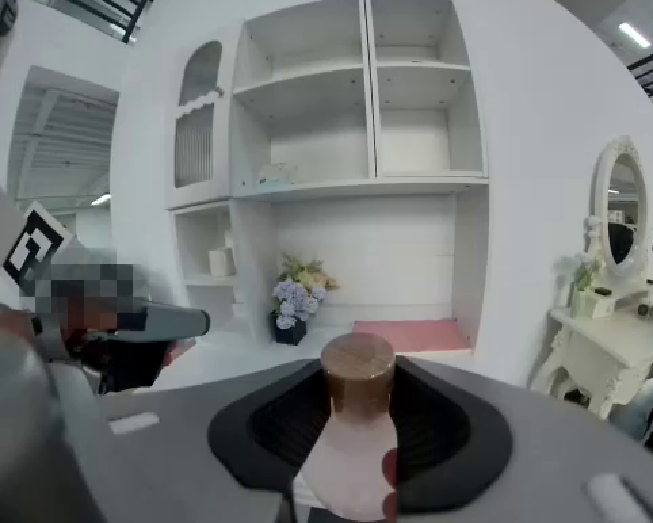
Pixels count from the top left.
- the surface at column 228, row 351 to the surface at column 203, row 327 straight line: 66 cm.
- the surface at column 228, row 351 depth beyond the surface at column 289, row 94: 17 cm.
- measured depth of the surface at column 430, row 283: 72 cm.
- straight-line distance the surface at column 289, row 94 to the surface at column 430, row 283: 83 cm.
